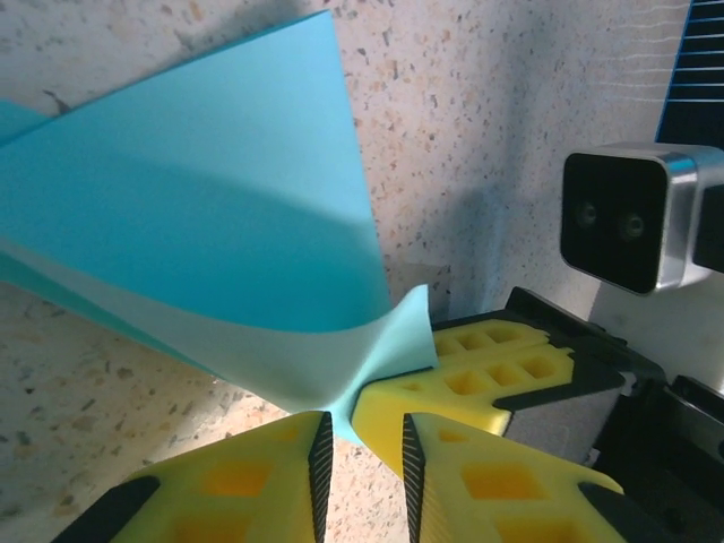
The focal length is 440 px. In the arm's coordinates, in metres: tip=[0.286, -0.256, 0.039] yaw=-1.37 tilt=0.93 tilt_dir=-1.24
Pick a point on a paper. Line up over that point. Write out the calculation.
Paper: pixel (192, 204)
Where the gripper would land: (290, 390)
Error right in the image ≈ -0.016 m
Error up in the image ≈ 0.048 m
Image right, in the arm's axes = (cos(yaw), sin(yaw)) = (cos(-1.37), sin(-1.37)) = (0.199, -0.980)
Image up, in the arm's axes = (-sin(yaw), cos(yaw)) = (0.980, 0.199)
Move = error right × image right + error up × image up = -0.016 × (0.199, -0.980) + 0.048 × (0.980, 0.199) = (0.044, 0.025) m
Target = tip + move = (0.286, -0.256) + (0.044, 0.025) = (0.330, -0.231) m
Distance to move = √(0.044² + 0.025²) = 0.051 m
Lined up before the move (within 0.02 m)? 0.051 ≥ 0.02, so no
